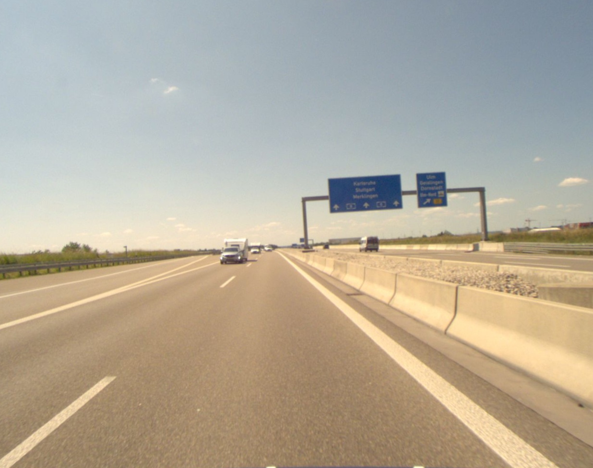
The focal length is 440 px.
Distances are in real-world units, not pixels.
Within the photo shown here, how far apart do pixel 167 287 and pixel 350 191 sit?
38053 millimetres

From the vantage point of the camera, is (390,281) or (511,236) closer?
(390,281)

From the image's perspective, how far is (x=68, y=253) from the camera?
144 feet

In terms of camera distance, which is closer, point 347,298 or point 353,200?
point 347,298

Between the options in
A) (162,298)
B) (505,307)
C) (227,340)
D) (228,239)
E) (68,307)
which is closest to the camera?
(227,340)

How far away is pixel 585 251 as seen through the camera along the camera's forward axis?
33.3 m

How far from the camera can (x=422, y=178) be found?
53.9 meters

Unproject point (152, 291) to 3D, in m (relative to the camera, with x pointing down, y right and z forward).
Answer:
(2.24, -5.68, 16.74)

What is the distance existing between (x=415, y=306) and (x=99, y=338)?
20.5 ft

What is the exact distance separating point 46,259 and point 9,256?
16.5 feet

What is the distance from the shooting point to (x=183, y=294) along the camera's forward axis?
50.4 feet

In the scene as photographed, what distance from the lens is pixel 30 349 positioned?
7241 mm

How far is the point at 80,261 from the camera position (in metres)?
44.4

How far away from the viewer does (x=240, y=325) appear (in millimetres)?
9196

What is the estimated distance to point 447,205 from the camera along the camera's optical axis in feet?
177

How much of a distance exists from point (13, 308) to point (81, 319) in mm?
4108

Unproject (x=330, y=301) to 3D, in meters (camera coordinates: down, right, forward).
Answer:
(1.93, 0.93, 12.50)

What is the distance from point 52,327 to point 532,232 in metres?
48.8

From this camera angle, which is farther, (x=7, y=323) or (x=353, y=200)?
(x=353, y=200)

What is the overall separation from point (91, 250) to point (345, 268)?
41.4m

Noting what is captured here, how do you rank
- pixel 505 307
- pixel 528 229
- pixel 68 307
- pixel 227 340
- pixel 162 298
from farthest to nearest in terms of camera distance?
pixel 528 229 → pixel 162 298 → pixel 68 307 → pixel 505 307 → pixel 227 340

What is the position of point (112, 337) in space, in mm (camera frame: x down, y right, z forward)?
(1979, -3526, 8052)

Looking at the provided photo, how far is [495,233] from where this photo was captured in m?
54.9
